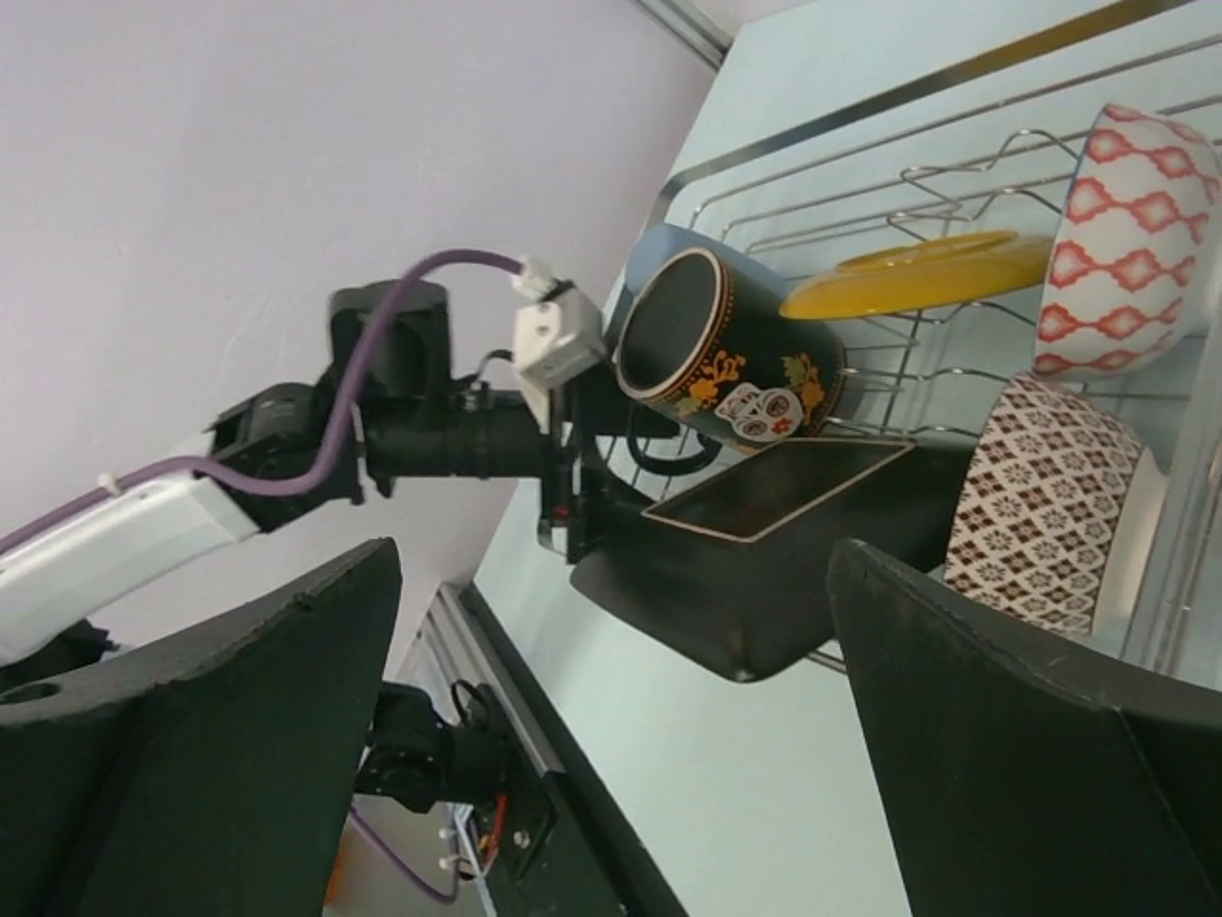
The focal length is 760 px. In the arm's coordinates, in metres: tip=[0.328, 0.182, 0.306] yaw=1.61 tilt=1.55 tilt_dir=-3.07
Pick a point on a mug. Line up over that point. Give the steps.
Mug: pixel (736, 360)
Going straight down, the gripper lands at: (1153, 787)
Gap right in the image ≈ -0.082 m
Gap up in the image ≈ 0.221 m
Image right, in the arm's axes = (cos(yaw), sin(yaw)) = (cos(1.61), sin(1.61)) = (-0.039, 0.999)
Image up, in the arm's axes = (-sin(yaw), cos(yaw)) = (-0.999, -0.039)
Move = gap right * image right + gap up * image up = -0.082 * (-0.039, 0.999) + 0.221 * (-0.999, -0.039) = (-0.218, -0.091) m
New position = tip + move = (0.328, 0.182) + (-0.218, -0.091) = (0.110, 0.091) m
Distance to move = sqrt((-0.218)^2 + (-0.091)^2) = 0.236 m
Lined up to begin with (within 0.02 m)? 0.236 >= 0.02, so no
